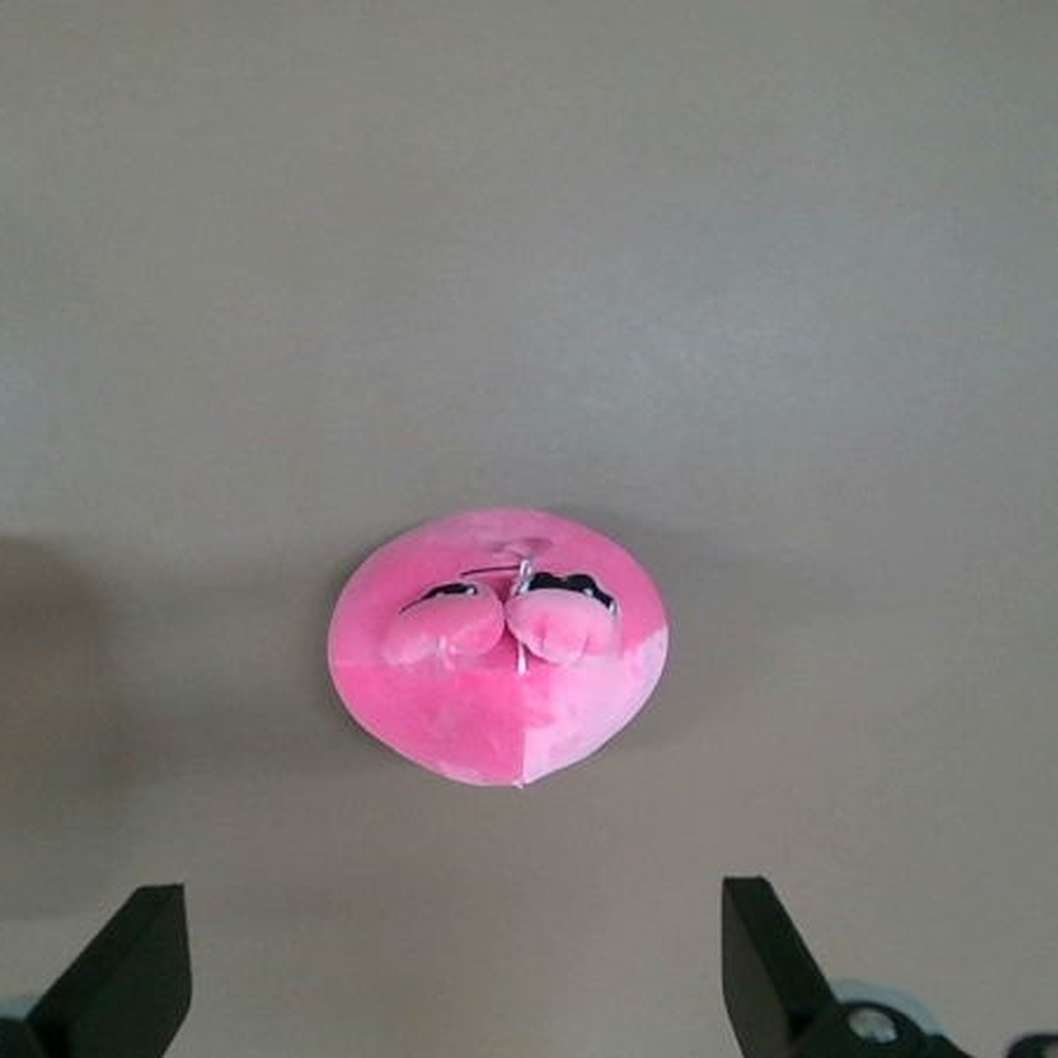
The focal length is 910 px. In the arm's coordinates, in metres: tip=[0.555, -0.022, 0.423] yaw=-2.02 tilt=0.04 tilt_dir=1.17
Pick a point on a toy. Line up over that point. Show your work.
Toy: pixel (498, 639)
Where the gripper would land: (509, 630)
Gap right in the picture ≈ -0.005 m
Gap up in the picture ≈ -0.005 m
Picture right, in the arm's axes = (cos(yaw), sin(yaw)) = (cos(-2.02), sin(-2.02)) = (-0.434, -0.901)
Picture up, in the arm's axes = (-sin(yaw), cos(yaw)) = (0.901, -0.434)
Move = gap right × picture right + gap up × picture up = -0.005 × (-0.434, -0.901) + (-0.005) × (0.901, -0.434) = (-0.002, 0.007) m
New position = tip + move = (0.555, -0.022) + (-0.002, 0.007) = (0.553, -0.015) m
Distance to move = √((-0.002)² + 0.007²) = 0.007 m
Lined up before the move (within 0.02 m)? 0.007 < 0.02, so yes
